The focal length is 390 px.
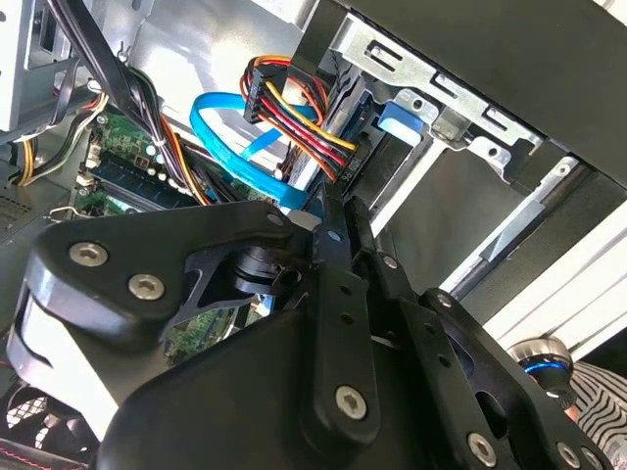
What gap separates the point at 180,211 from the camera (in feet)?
0.32

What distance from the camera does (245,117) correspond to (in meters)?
0.16

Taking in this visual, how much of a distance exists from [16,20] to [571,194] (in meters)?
0.21

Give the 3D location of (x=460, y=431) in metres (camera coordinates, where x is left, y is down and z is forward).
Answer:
(-0.027, 0.036, 0.070)

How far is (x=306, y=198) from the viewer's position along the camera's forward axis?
16.3 centimetres

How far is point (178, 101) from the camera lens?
30.8 centimetres

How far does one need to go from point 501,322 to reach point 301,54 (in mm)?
381

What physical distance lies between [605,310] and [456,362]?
40.4 cm

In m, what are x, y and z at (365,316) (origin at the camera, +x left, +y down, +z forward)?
(-0.012, 0.019, 0.088)

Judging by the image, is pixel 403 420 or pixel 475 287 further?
pixel 475 287

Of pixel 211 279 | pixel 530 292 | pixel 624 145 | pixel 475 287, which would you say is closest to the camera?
pixel 211 279

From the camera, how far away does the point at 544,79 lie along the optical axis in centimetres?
12.2

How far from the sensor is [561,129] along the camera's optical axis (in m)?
0.13

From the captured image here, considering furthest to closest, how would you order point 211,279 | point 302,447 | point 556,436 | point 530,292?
point 530,292
point 211,279
point 556,436
point 302,447

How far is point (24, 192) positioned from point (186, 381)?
344 millimetres

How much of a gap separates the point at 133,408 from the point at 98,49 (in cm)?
17.5

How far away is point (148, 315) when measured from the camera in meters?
0.07

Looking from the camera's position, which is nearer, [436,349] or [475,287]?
[436,349]

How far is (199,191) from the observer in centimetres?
27.5

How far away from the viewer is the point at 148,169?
31.0 centimetres

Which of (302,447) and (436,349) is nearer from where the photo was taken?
(302,447)

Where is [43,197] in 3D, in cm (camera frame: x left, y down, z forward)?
(22.9, -3.0, 32.7)
